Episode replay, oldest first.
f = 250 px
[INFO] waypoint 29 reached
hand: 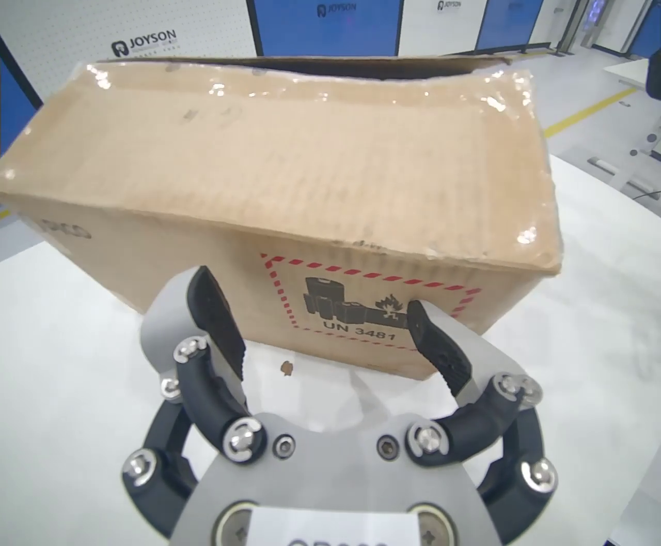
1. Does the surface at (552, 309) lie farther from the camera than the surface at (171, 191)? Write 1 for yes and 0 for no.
1
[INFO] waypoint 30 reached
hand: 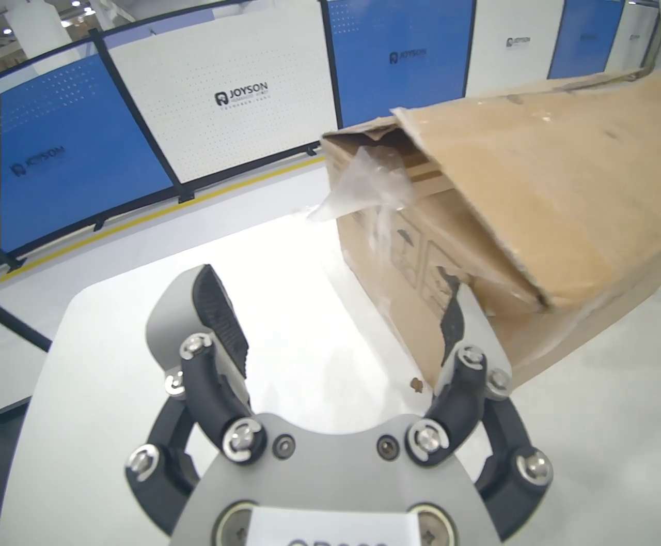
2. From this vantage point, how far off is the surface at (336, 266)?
34.4 cm
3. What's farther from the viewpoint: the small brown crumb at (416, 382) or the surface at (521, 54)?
The surface at (521, 54)
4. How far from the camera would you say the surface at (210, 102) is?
174.5 cm
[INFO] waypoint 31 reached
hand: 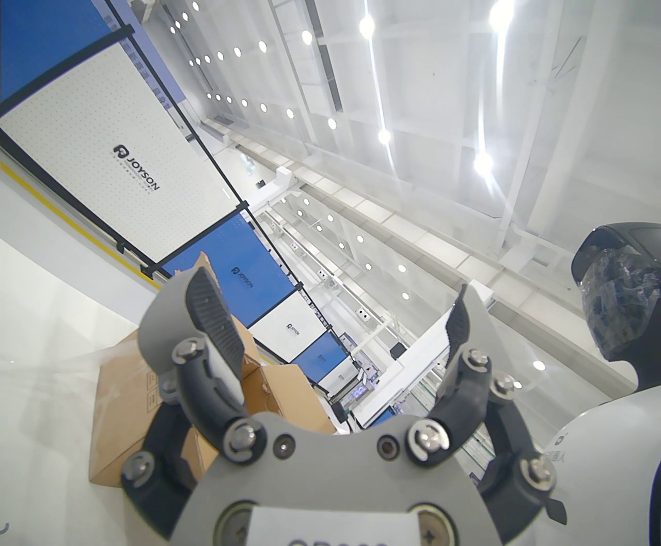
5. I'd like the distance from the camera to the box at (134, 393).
33.8 cm
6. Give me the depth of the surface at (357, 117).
693.6 cm
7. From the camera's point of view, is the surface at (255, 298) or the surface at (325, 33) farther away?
The surface at (325, 33)
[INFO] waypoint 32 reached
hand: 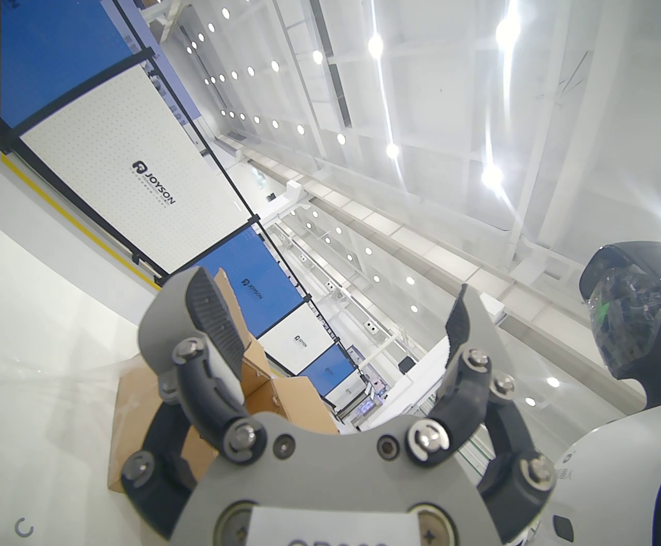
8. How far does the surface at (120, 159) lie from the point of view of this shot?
177.1 cm
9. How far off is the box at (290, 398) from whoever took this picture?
63.0 cm
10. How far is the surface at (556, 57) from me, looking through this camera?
315.5 cm
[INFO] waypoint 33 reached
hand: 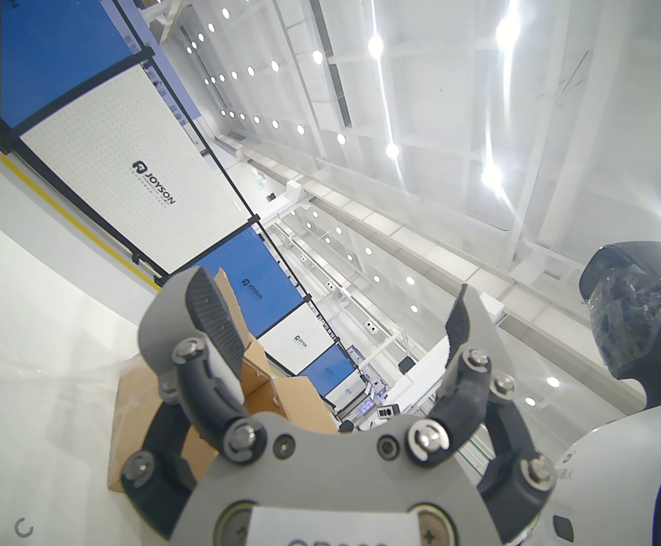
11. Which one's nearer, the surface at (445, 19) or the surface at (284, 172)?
The surface at (445, 19)
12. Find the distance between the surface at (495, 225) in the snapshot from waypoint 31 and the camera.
620.9 cm
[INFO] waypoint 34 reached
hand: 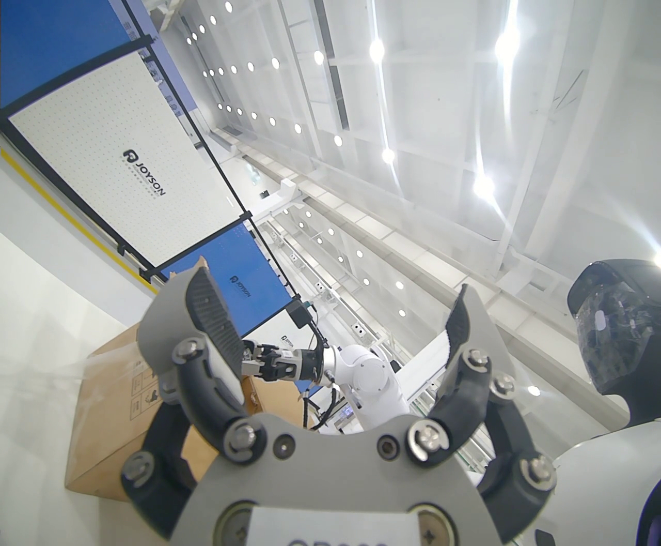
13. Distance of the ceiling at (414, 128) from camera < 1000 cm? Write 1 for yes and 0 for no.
1
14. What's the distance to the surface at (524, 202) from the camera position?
504.9 cm
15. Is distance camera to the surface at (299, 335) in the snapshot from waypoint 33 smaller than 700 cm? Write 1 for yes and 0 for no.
1
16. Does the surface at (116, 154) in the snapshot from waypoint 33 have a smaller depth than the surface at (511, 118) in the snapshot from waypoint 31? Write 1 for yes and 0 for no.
1
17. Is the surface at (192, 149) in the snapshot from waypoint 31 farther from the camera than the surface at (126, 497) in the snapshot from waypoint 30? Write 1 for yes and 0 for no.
1
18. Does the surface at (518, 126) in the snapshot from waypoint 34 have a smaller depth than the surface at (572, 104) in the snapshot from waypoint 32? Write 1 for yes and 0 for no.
0
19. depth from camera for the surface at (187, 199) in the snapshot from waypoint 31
220.7 cm
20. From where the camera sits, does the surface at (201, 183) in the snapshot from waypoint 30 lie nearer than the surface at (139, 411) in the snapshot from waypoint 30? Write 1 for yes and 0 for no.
0
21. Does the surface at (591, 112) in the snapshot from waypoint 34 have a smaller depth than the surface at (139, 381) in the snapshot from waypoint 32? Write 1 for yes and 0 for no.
0
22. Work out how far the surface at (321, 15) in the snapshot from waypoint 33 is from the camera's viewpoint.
558.7 cm
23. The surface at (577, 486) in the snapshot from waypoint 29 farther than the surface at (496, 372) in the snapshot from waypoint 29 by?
8.0 cm
